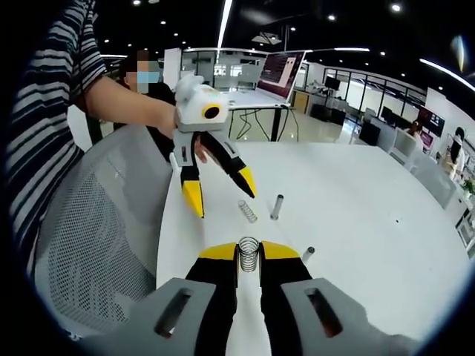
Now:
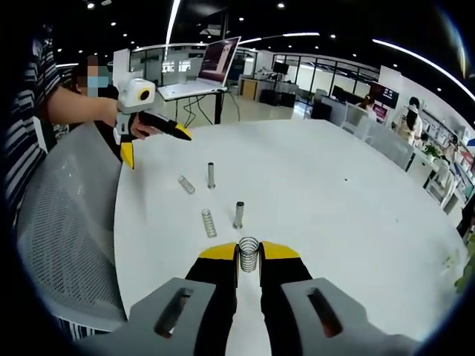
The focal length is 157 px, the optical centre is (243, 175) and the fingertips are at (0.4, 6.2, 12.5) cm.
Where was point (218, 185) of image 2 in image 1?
[281, 218]
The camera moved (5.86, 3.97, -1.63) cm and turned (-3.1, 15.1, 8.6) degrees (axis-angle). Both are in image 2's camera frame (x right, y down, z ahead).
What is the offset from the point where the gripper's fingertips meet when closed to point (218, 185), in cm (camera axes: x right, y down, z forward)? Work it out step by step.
In image 1: (281, 218)
Lens distortion: too large to triangulate
Depth ~ 33.9 cm
Right of the camera = (x - centre x) * depth / focal length = (218 - 243) * 33.9 / 157 = -5.4 cm
Down from the camera = (y - centre y) * depth / focal length = (185 - 175) * 33.9 / 157 = 2.2 cm
Offset = (right, down, depth) - fingertips = (-5.4, 2.2, 33.9) - (0.4, 6.2, 12.5) = (-5.8, -4.0, 21.4) cm
Between the fingers? no
